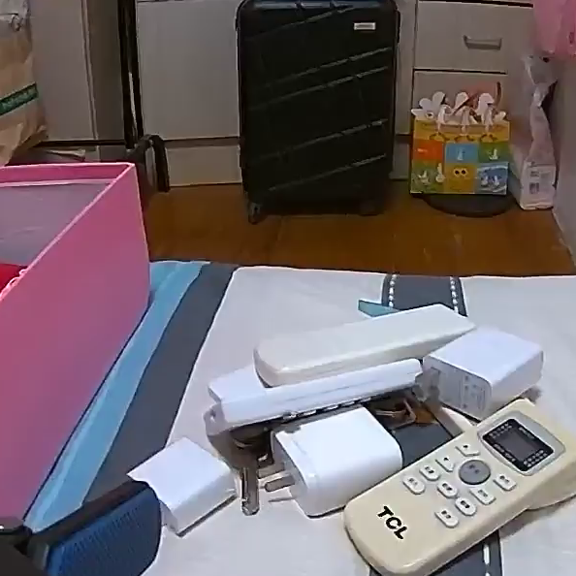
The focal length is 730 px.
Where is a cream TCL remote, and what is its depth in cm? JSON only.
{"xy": [515, 463], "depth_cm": 35.7}
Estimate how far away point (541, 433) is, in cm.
37.2
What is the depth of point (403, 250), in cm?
163.4
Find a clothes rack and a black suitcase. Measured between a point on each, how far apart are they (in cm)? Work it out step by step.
Clothes rack: at (133, 143), depth ≈ 166.9 cm
Black suitcase: at (315, 60), depth ≈ 154.1 cm
Offset in the image plane ≈ 48.7 cm
Depth offset = 166.9 - 154.1 = 12.8 cm
Total distance = sqrt(offset in the image plane^2 + depth offset^2) = sqrt(48.7^2 + 12.8^2) = 50.4 cm
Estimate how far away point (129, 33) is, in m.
1.642
